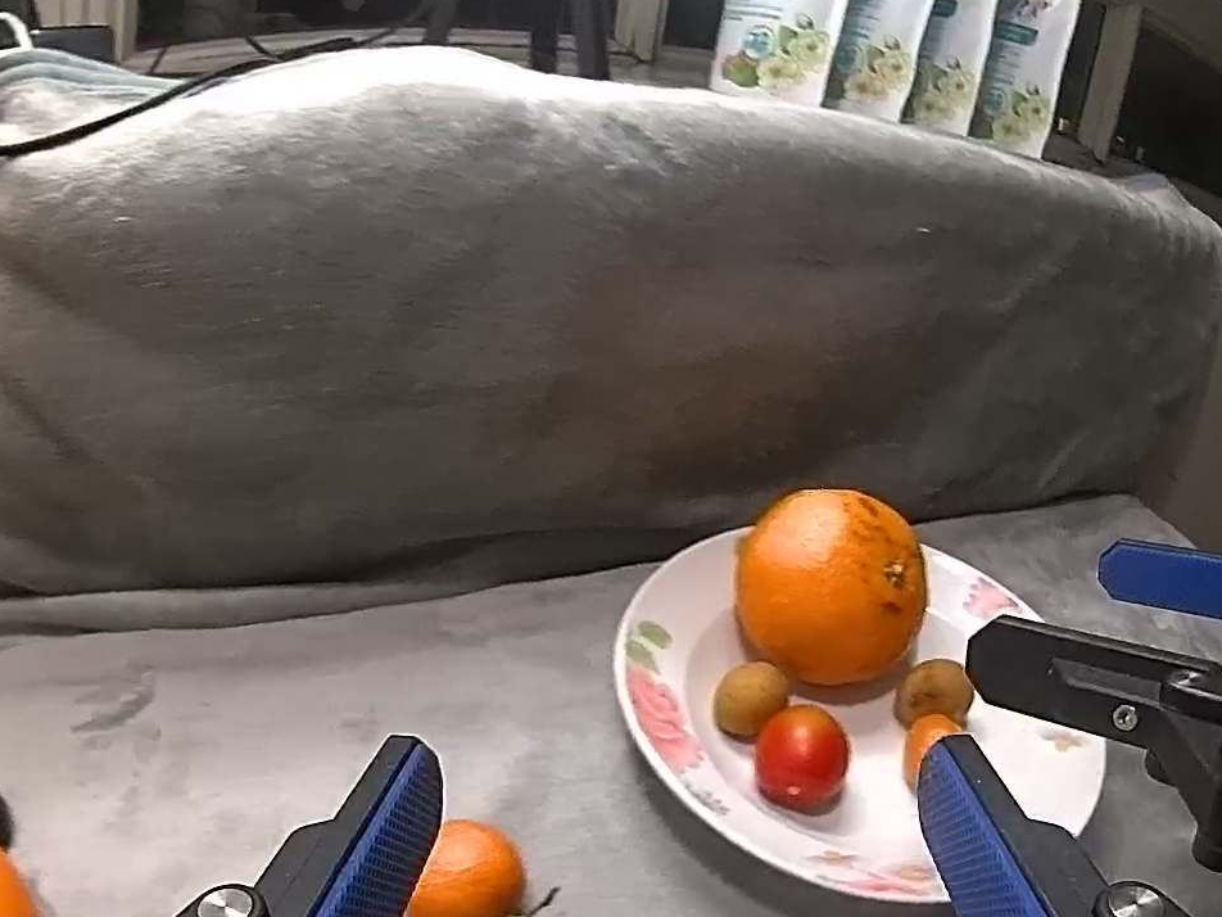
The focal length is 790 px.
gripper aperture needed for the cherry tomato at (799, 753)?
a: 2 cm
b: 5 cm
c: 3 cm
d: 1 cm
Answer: c
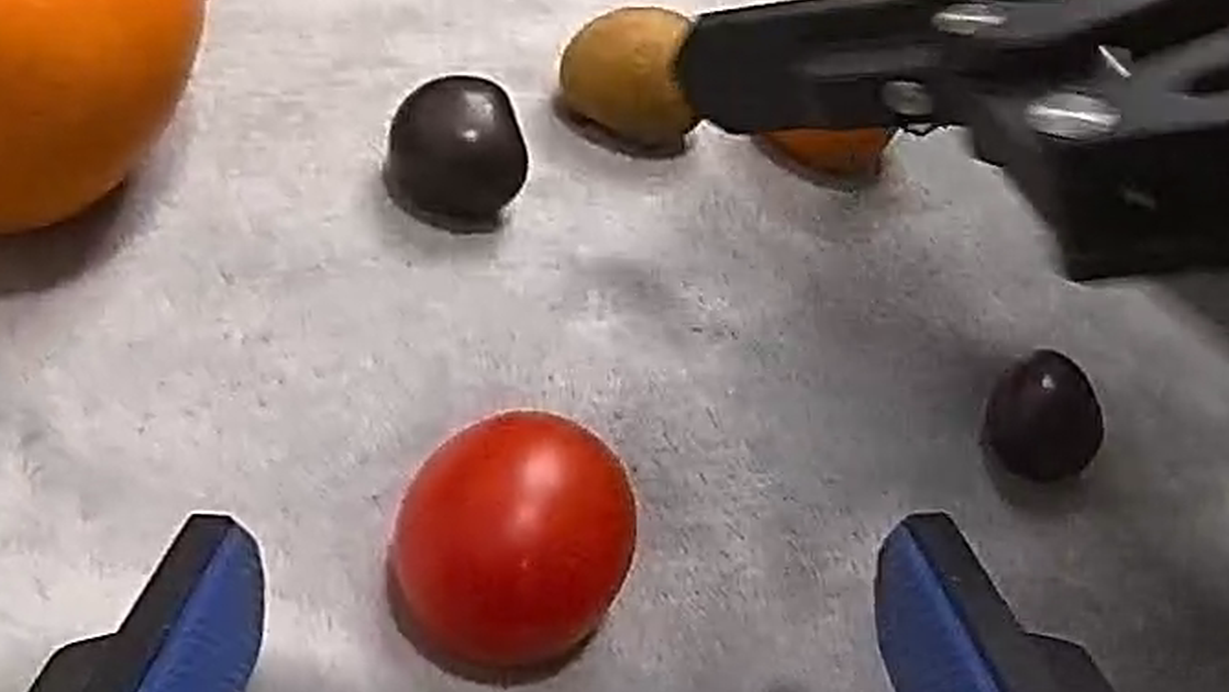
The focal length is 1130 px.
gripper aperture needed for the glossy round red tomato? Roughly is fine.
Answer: 3 cm
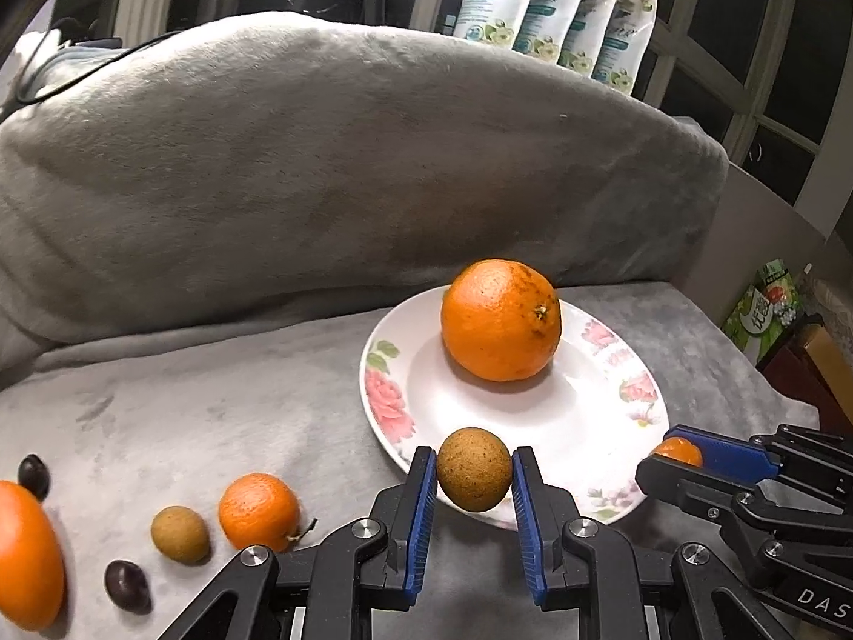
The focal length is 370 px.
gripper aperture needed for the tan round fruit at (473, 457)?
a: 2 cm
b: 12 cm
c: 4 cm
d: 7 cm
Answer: a
